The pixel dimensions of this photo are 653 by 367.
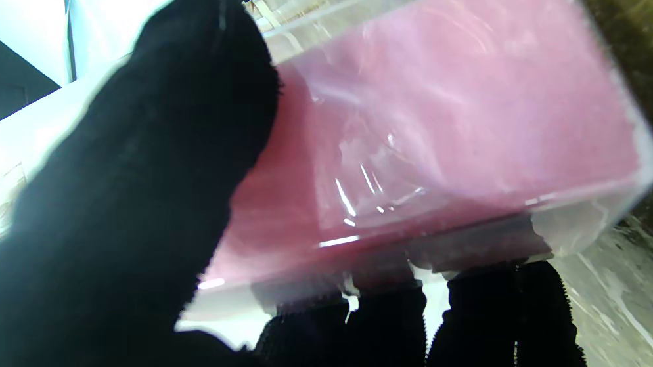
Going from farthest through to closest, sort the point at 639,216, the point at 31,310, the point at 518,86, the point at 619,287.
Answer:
the point at 619,287 > the point at 639,216 > the point at 518,86 > the point at 31,310

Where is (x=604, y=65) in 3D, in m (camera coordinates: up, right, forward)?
(0.023, 0.053, 0.064)

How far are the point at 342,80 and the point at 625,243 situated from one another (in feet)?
0.337

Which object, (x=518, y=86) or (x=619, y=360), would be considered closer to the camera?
(x=518, y=86)

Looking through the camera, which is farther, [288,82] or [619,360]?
[619,360]

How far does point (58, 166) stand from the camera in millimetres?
56

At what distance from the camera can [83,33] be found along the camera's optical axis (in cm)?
225.8

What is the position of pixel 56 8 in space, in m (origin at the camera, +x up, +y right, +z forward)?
(1.161, -1.785, 2.611)

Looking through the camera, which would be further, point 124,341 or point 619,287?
point 619,287

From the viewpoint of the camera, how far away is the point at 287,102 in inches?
3.31

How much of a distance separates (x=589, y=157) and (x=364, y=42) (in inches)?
2.05

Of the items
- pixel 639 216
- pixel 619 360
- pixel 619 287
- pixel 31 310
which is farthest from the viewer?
pixel 619 360

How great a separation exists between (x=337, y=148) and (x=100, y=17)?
8.786 feet

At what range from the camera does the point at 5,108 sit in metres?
2.983

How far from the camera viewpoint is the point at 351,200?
0.247 feet

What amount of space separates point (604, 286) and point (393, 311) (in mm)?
91

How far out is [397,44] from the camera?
0.079 m

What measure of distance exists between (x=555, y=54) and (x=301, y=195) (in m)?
0.058

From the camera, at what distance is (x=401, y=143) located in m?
0.074

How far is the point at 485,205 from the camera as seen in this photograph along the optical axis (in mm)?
67

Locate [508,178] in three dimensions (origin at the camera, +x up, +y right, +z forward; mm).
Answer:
(1, 35, 66)

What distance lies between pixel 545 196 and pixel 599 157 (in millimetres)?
12

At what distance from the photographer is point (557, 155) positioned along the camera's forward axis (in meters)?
0.064
